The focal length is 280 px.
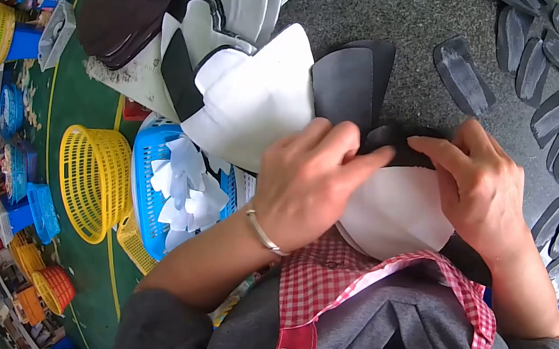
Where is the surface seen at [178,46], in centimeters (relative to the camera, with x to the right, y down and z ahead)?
(-13.5, -15.5, 30.3)

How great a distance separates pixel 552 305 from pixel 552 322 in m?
0.025

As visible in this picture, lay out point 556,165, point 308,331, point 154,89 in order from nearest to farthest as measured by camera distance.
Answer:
1. point 308,331
2. point 556,165
3. point 154,89

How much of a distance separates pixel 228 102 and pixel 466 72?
257 mm

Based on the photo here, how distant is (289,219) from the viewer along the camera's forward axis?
0.229 metres

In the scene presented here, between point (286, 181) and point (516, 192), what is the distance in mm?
209

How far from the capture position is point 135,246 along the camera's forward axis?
4.299ft

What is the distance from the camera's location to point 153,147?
3.158 feet

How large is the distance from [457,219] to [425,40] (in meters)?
0.186

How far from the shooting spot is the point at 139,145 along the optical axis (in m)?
0.885

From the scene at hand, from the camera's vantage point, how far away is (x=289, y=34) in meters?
0.225

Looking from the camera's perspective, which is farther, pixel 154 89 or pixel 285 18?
pixel 154 89

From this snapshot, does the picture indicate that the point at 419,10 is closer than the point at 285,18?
Yes

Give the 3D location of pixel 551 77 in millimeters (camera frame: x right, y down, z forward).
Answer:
(310, -114, 184)

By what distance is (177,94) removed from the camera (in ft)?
1.036

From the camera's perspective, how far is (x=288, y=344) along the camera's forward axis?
0.565ft

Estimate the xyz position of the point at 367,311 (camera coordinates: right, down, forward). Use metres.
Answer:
(0.064, 0.110, 0.190)

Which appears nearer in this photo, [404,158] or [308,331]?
[308,331]

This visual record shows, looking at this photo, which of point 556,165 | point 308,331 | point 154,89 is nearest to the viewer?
point 308,331

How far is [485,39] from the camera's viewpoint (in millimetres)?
207

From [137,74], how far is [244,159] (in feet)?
0.750

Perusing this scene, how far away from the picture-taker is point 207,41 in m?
0.264

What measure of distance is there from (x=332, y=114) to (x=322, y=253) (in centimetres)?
14.9
